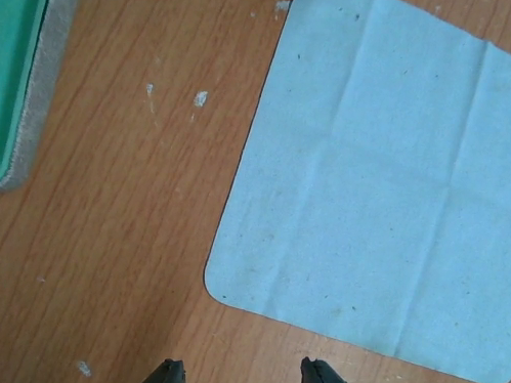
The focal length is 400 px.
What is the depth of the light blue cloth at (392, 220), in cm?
16.1
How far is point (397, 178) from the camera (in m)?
0.158
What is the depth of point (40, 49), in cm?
11.9
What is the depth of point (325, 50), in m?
0.152
